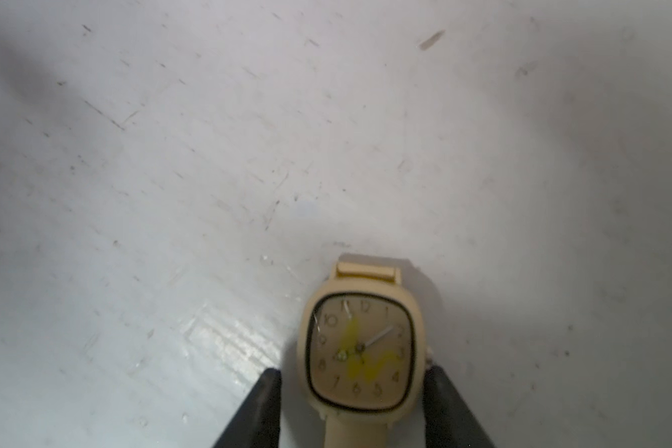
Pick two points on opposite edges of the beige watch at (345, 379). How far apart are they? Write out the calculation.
Real size ≈ 3.1 cm
Endpoints: (301, 379), (422, 379)
Size in the image = 422 - 301 = 121 px
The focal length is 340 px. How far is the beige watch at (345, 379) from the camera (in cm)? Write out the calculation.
Distance = focal length · real size / size in the image = 340 · 3.1 / 121 = 8.7 cm
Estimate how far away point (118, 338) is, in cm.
10.0
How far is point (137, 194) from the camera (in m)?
0.101
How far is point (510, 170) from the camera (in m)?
0.095
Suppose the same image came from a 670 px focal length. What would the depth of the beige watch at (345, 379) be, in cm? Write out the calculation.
Distance = focal length · real size / size in the image = 670 · 3.1 / 121 = 17.2 cm
